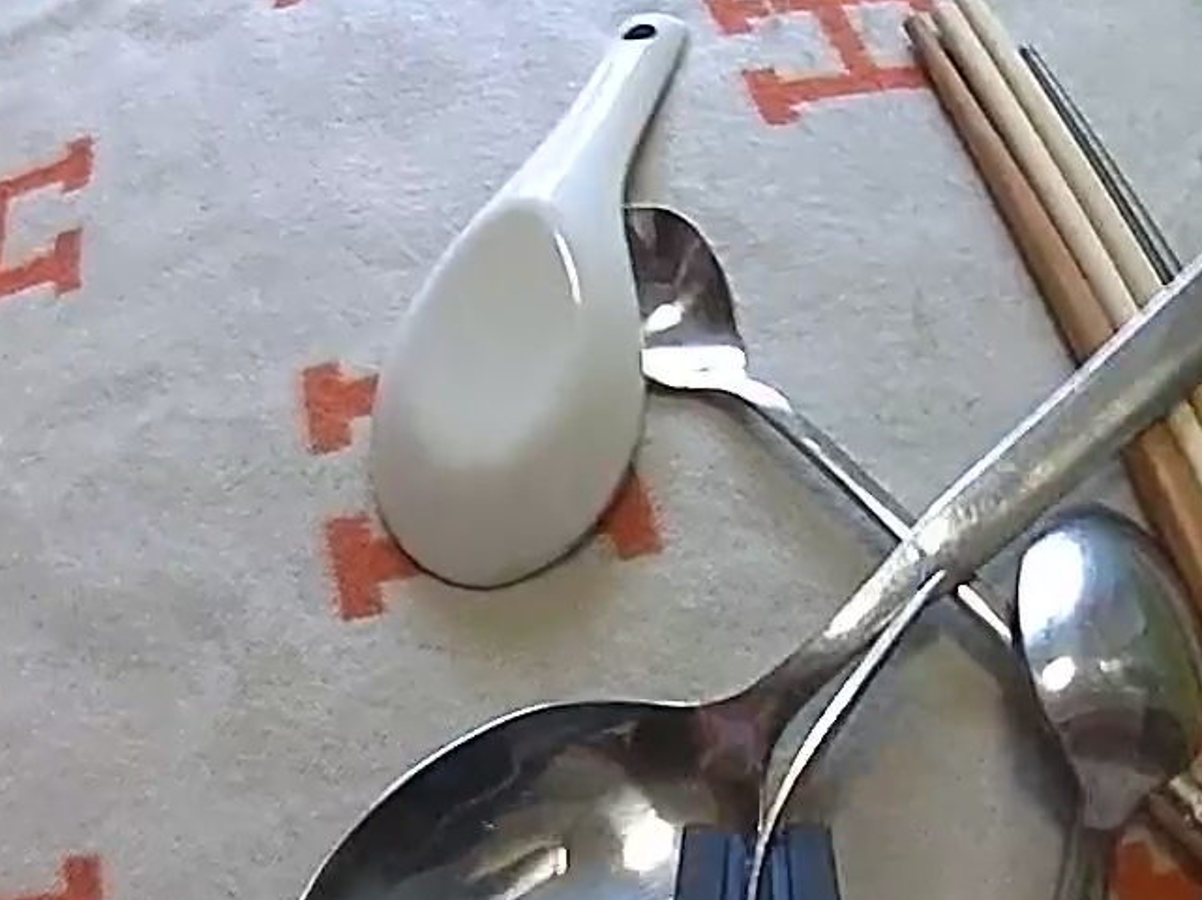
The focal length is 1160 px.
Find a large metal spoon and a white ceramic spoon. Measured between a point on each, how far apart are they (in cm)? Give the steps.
Large metal spoon: at (524, 857), depth: about 12.8 cm
White ceramic spoon: at (512, 366), depth: about 15.5 cm
Gap in the image plane: about 6.1 cm
Depth gap = 15.5 - 12.8 = 2.7 cm
Total distance = sqrt(gap in the image plane^2 + depth gap^2) = sqrt(6.1^2 + 2.7^2) = 6.7 cm
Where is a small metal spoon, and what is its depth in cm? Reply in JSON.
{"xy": [1107, 629], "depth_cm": 14.5}
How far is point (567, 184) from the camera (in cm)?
16.8
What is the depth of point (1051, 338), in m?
0.177
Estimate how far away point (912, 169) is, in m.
0.193
